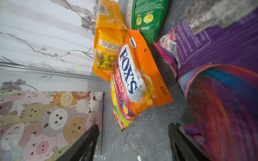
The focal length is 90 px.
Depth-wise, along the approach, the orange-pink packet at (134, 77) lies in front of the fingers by 3.6cm.
